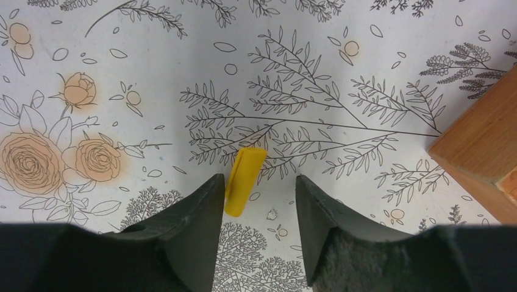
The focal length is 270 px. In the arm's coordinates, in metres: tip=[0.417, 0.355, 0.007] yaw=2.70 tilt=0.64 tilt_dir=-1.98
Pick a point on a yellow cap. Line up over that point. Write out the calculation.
Yellow cap: at (244, 180)
Where the gripper would land: (259, 179)
Gap right in the image ≈ -0.009 m
Gap up in the image ≈ 0.000 m
Image right, in the arm's axes = (cos(yaw), sin(yaw)) = (cos(2.70), sin(2.70)) = (-0.904, 0.427)
Image up, in the arm's axes = (-sin(yaw), cos(yaw)) = (-0.427, -0.904)
Move = gap right × image right + gap up × image up = -0.009 × (-0.904, 0.427) + 0.000 × (-0.427, -0.904) = (0.008, -0.004) m
New position = tip + move = (0.417, 0.355) + (0.008, -0.004) = (0.425, 0.351) m
Distance to move = √(0.008² + (-0.004)²) = 0.009 m
Already lined up (within 0.02 m)? 0.009 < 0.02, so yes
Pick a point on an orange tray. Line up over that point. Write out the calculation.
Orange tray: at (485, 143)
Where the gripper would land: (259, 179)
Gap right in the image ≈ 0.102 m
Gap up in the image ≈ 0.027 m
Image right, in the arm's axes = (cos(yaw), sin(yaw)) = (cos(2.70), sin(2.70)) = (-0.904, 0.427)
Image up, in the arm's axes = (-sin(yaw), cos(yaw)) = (-0.427, -0.904)
Move = gap right × image right + gap up × image up = 0.102 × (-0.904, 0.427) + 0.027 × (-0.427, -0.904) = (-0.104, 0.019) m
New position = tip + move = (0.417, 0.355) + (-0.104, 0.019) = (0.313, 0.374) m
Distance to move = √((-0.104)² + 0.019²) = 0.106 m
Already lined up (within 0.02 m)? 0.106 ≥ 0.02, so no
